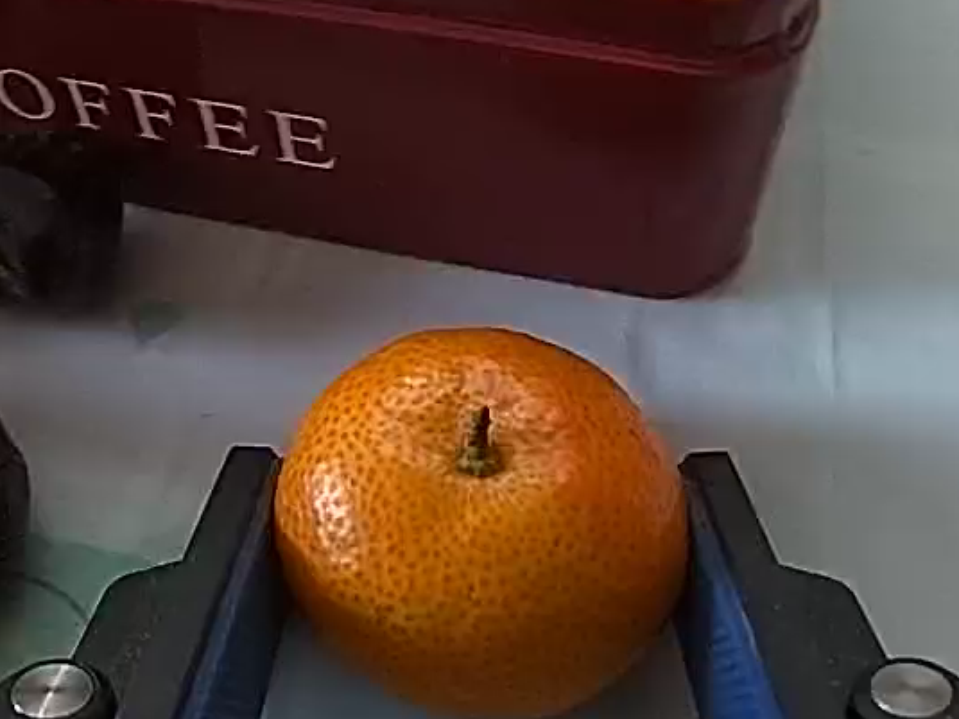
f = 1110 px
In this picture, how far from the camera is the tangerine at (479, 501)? Around 3.8 inches.
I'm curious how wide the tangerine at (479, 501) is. Around 1.6 inches.
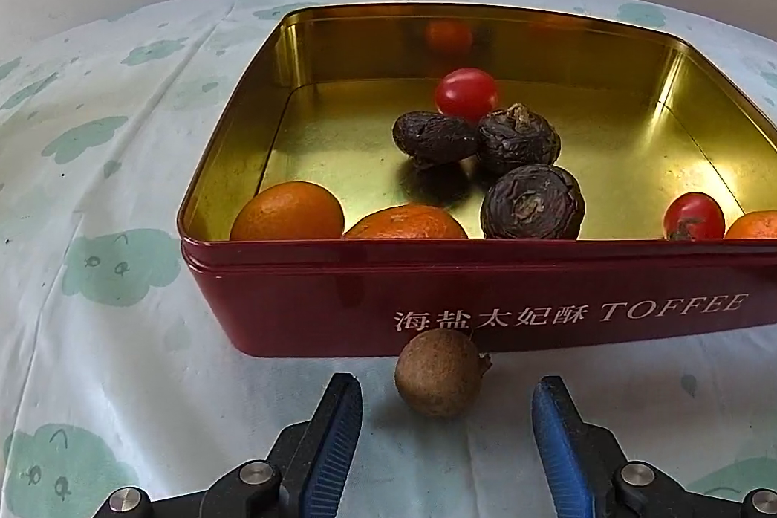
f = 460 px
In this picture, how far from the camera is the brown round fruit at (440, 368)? Around 4.6 inches.
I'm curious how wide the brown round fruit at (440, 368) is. Around 0.9 inches.
